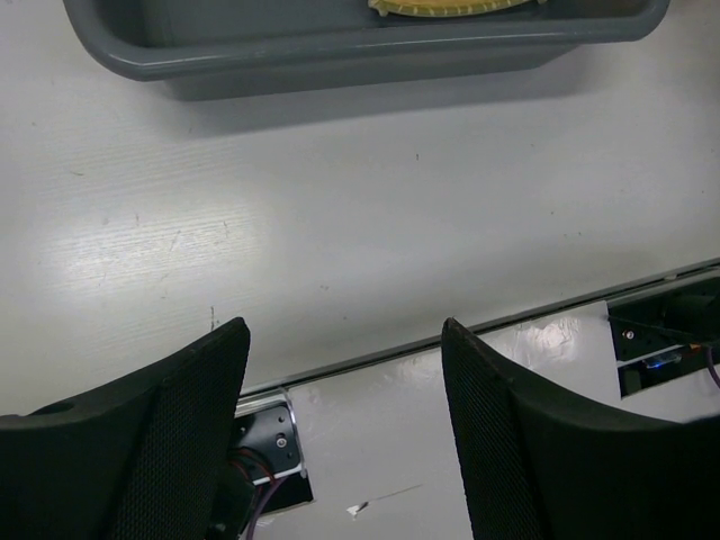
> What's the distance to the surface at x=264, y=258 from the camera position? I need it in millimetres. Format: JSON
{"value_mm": 460}
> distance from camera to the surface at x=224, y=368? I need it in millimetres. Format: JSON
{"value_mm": 122}
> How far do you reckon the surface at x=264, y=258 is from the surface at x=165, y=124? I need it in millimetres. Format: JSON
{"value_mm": 164}
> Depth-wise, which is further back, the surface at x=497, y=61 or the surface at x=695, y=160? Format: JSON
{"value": "surface at x=695, y=160"}
